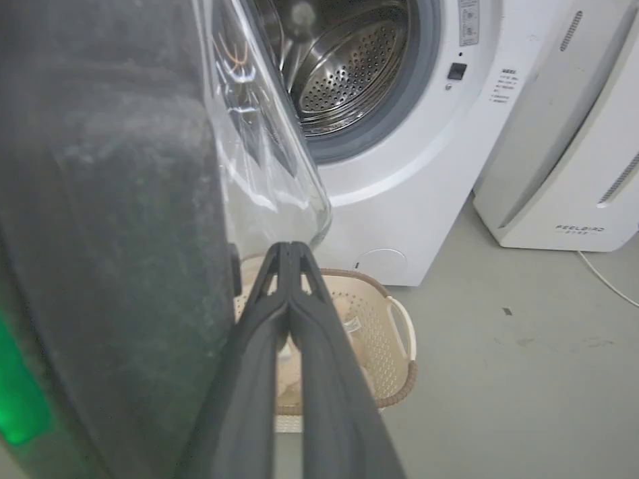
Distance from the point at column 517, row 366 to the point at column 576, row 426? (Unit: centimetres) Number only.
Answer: 13.3
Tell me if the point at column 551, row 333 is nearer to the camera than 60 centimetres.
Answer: no
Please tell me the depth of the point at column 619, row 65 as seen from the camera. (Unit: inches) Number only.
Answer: 24.6
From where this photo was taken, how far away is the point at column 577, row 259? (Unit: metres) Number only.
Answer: 0.980
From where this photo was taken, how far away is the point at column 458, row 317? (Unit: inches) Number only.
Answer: 30.2
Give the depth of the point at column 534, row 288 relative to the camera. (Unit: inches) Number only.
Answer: 34.2
